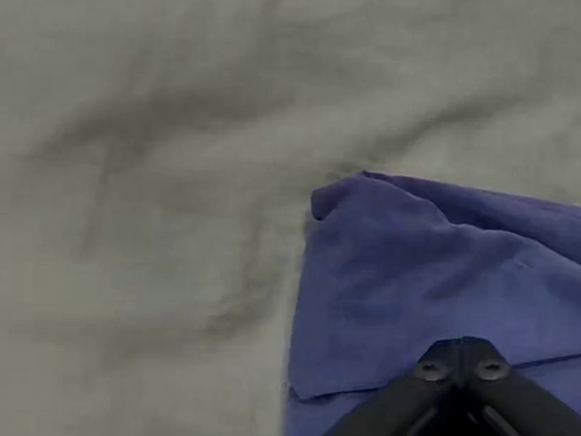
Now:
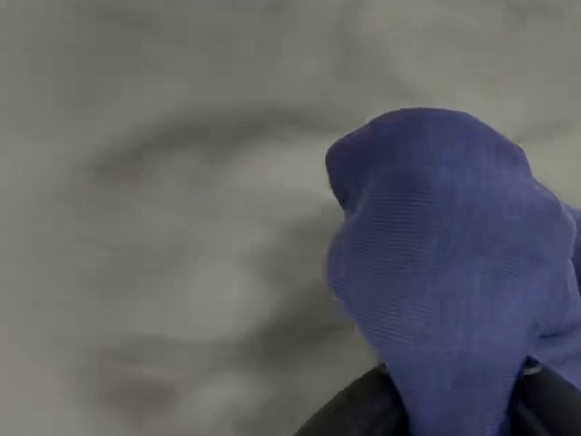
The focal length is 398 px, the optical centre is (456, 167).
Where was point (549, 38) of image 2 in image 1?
[518, 10]
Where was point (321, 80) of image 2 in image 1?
[252, 67]
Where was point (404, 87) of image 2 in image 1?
[344, 67]
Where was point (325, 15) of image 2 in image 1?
[256, 7]
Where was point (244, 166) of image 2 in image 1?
[172, 156]
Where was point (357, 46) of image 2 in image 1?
[290, 32]
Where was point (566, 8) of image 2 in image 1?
out of view
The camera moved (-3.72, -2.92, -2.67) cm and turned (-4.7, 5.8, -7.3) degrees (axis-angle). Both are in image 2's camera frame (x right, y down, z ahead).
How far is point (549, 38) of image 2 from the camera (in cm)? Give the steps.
Match in image 1: (518, 10)
Lens distortion: too large to triangulate
Depth ≈ 27.8 cm
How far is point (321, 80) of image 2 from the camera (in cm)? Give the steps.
Match in image 1: (252, 67)
Lens distortion: too large to triangulate
Depth ≈ 17.0 cm
